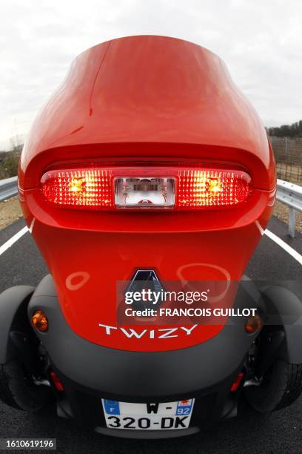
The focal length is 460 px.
At full length, the white license plate @ (x=148, y=415) measures close to 0.9 ft.
The white license plate @ (x=148, y=415) appears at a camera distance of 4.7 ft.
The longest measurement of the red tail light lens @ (x=146, y=188) is around 1.8 ft.
